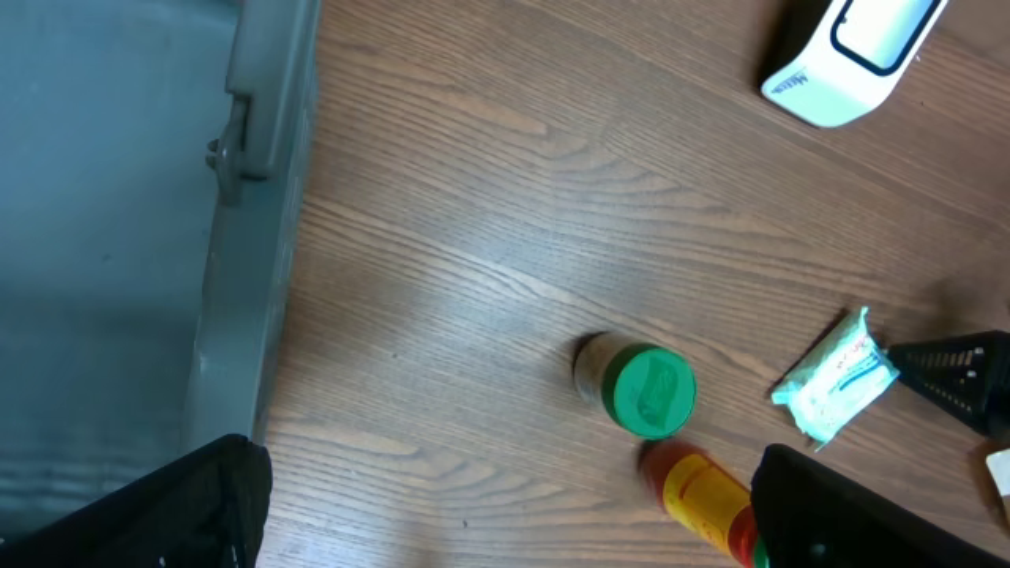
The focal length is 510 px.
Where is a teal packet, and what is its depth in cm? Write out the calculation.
Location: (843, 373)
Edges: (795, 420), (875, 344)
Size in the image = sqrt((875 - 795)^2 + (420 - 344)^2) = 110 px
Real size: about 10.5 cm
Depth = focal length * real size / size in the image = 510 * 10.5 / 110 = 48.7 cm
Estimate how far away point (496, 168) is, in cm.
41.9
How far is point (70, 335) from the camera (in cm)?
35.5
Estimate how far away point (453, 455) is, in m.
0.422
